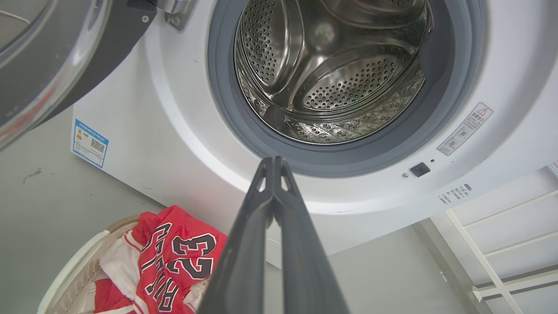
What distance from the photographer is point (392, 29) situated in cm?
54.8

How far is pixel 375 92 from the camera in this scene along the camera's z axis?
0.66 m

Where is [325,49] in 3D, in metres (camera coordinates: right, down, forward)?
(0.134, -0.288, 0.602)

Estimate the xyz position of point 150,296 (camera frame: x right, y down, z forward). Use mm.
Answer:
(-200, 227, 329)

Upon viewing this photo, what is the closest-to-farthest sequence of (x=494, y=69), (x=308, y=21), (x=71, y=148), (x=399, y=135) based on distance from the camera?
(x=494, y=69) < (x=399, y=135) < (x=71, y=148) < (x=308, y=21)

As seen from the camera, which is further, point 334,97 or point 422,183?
point 334,97

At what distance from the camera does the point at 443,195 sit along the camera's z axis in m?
0.34

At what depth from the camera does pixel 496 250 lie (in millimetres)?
1692

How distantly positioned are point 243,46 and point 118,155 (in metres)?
0.45

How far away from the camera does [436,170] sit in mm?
337

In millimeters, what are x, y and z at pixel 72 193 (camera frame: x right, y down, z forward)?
(-430, 88, 434)

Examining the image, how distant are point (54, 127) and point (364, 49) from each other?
796mm

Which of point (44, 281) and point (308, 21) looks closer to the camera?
point (44, 281)

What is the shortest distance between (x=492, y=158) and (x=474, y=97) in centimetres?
9.4

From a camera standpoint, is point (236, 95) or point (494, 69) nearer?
point (494, 69)

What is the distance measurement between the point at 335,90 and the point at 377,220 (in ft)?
1.37

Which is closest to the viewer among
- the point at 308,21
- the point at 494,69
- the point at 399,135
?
the point at 494,69

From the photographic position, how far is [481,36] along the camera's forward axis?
222 mm

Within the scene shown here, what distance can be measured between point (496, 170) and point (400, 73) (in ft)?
1.35

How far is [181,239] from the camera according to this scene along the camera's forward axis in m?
0.38

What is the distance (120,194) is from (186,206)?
0.16m

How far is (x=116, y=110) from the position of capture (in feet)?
1.16

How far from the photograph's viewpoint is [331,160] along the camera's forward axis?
38.3 centimetres
